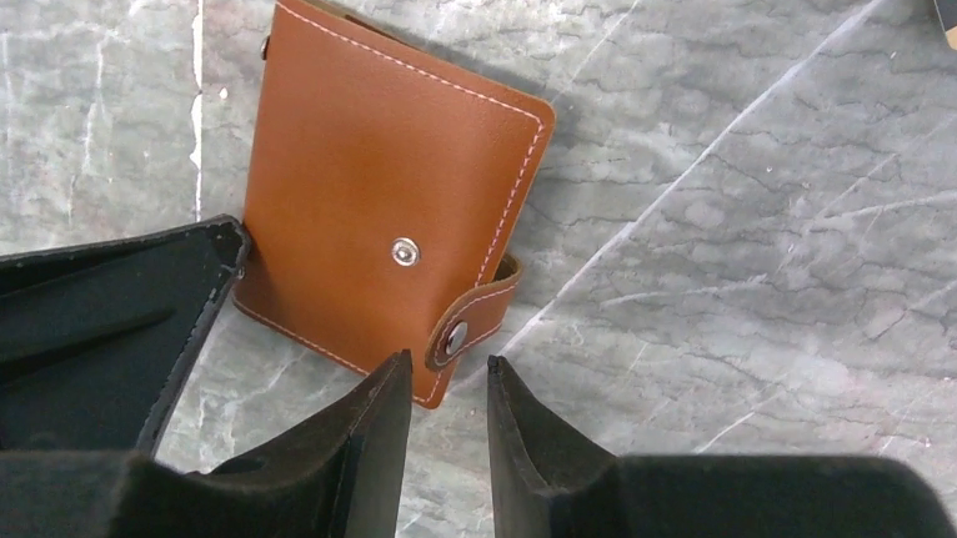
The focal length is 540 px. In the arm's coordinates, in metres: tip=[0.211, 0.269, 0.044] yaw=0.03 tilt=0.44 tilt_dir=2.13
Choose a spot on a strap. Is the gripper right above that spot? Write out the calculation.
Strap: at (470, 322)
Where the gripper would land: (452, 350)
Error right in the picture ~ 0.003 m
Error up in the picture ~ 0.006 m
Picture right, in the arm's axes = (cos(yaw), sin(yaw)) = (cos(0.03), sin(0.03)) = (1.000, 0.030)
Picture up, in the arm's axes = (-sin(yaw), cos(yaw)) = (-0.030, 1.000)
Move = error right * picture right + error up * picture up = 0.003 * (1.000, 0.030) + 0.006 * (-0.030, 1.000) = (0.003, 0.006) m
New position = tip + move = (0.211, 0.269) + (0.003, 0.006) = (0.214, 0.275) m
Distance to move = sqrt(0.003**2 + 0.006**2) = 0.007 m
Lined up (within 0.02 m)? 0.007 < 0.02, so yes
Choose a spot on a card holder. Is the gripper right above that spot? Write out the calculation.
Card holder: at (400, 142)
Where the gripper would land: (452, 350)
Error right in the picture ~ -0.015 m
Error up in the picture ~ 0.055 m
Picture right, in the arm's axes = (cos(yaw), sin(yaw)) = (cos(0.03), sin(0.03)) = (1.000, 0.030)
Picture up, in the arm's axes = (-sin(yaw), cos(yaw)) = (-0.030, 1.000)
Move = error right * picture right + error up * picture up = -0.015 * (1.000, 0.030) + 0.055 * (-0.030, 1.000) = (-0.017, 0.055) m
New position = tip + move = (0.211, 0.269) + (-0.017, 0.055) = (0.194, 0.324) m
Distance to move = sqrt((-0.017)**2 + 0.055**2) = 0.058 m
Lined up (within 0.02 m)? 0.058 >= 0.02, so no
